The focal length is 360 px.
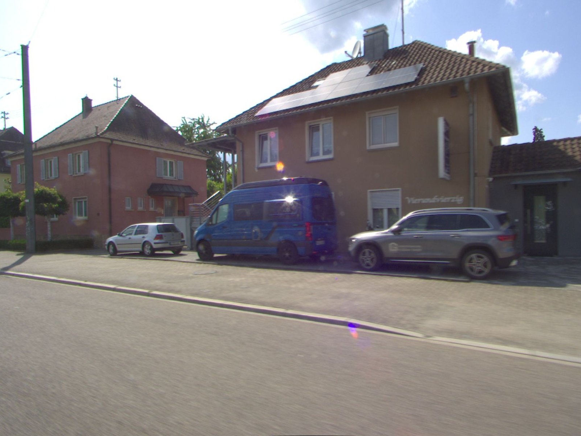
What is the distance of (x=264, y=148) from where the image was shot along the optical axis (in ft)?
54.3

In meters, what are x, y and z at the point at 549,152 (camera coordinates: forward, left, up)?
(12.05, -9.11, 2.20)

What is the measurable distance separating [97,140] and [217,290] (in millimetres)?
19852

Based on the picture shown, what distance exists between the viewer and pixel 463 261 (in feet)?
28.5

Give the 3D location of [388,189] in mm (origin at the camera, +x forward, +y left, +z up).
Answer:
(12805, -3581, 994)

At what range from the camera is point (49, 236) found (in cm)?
2229

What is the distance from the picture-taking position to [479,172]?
11.1 meters

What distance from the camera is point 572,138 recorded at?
12.2 m

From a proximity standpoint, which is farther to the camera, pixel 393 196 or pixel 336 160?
pixel 336 160

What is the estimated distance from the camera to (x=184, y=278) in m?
9.97

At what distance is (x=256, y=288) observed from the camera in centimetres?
835

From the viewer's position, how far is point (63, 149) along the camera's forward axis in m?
26.0

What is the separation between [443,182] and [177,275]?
890 cm

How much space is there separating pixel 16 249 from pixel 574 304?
25.5 meters

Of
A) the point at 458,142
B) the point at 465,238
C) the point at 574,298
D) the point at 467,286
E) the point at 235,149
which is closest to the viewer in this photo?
the point at 574,298

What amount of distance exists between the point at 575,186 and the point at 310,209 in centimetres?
843

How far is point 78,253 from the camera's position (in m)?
19.1

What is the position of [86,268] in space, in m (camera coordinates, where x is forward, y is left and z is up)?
(12.70, 7.01, -1.67)

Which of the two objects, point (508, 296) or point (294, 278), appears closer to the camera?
point (508, 296)

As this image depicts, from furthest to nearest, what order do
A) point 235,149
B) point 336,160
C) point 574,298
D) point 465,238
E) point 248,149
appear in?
point 235,149 → point 248,149 → point 336,160 → point 465,238 → point 574,298

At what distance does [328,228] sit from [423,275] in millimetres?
3872

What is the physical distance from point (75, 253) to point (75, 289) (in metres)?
11.6
